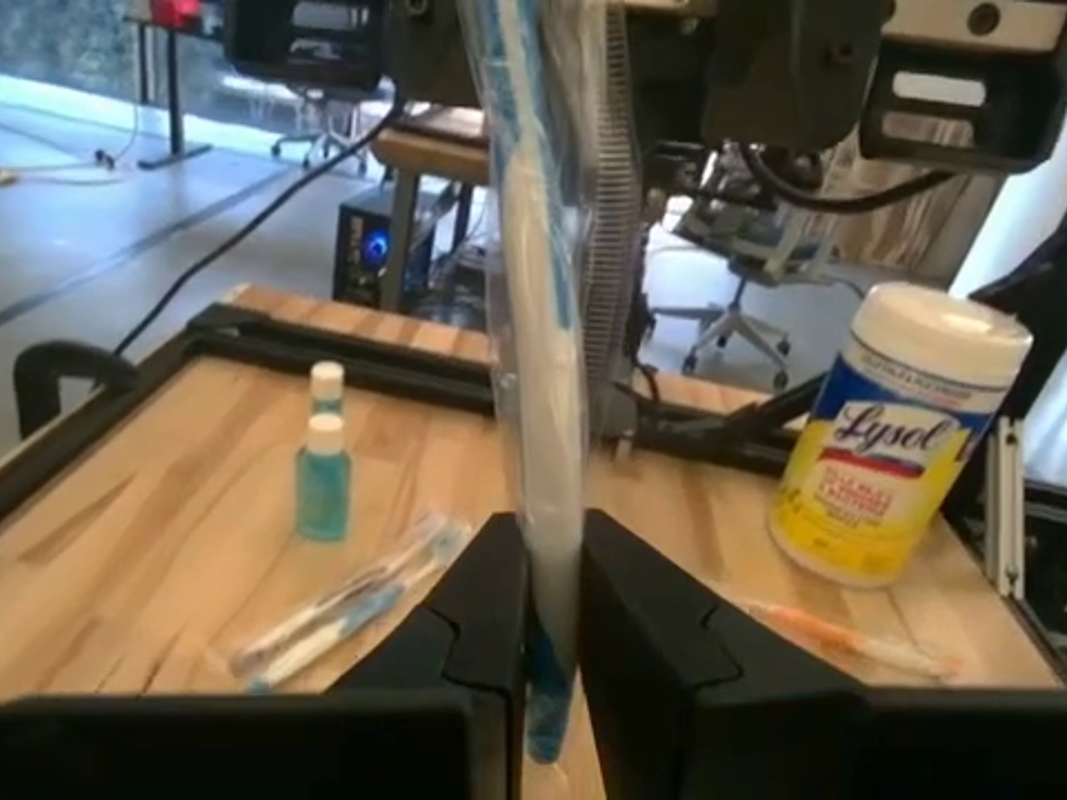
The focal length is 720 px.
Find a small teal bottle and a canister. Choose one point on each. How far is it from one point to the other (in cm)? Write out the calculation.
Small teal bottle: at (321, 454), depth ≈ 46.2 cm
Canister: at (894, 436), depth ≈ 49.0 cm
Offset in the image plane ≈ 38.6 cm
Depth offset = 49.0 − 46.2 = 2.8 cm
Total distance = √(offset in the image plane² + depth offset²) = √(38.6² + 2.8²) = 38.7 cm
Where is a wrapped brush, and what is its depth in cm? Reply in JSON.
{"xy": [539, 334], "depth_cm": 9.3}
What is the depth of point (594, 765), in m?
0.379
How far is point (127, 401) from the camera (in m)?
0.586
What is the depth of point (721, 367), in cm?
301.6
